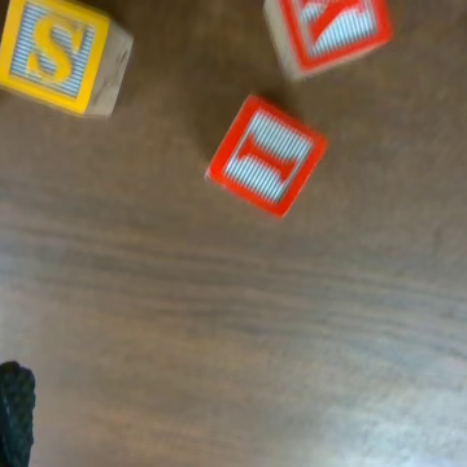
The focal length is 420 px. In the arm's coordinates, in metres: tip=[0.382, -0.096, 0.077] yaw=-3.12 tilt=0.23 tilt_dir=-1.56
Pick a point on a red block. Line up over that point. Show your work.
Red block: at (270, 153)
Spot straight below the gripper: (238, 267)
Offset right in the image ≈ 0.010 m
Offset up in the image ≈ 0.050 m
Image right, in the arm's axes = (cos(yaw), sin(yaw)) = (cos(-3.12), sin(-3.12)) = (-1.000, -0.022)
Image up, in the arm's axes = (-sin(yaw), cos(yaw)) = (0.022, -1.000)
Move = offset right * image right + offset up * image up = 0.010 * (-1.000, -0.022) + 0.050 * (0.022, -1.000) = (-0.009, -0.050) m
Target = tip + move = (0.382, -0.096) + (-0.009, -0.050) = (0.373, -0.146) m
Distance to move = sqrt((-0.009)^2 + (-0.050)^2) = 0.051 m
Lined up to begin with (within 0.02 m)? 0.051 >= 0.02, so no
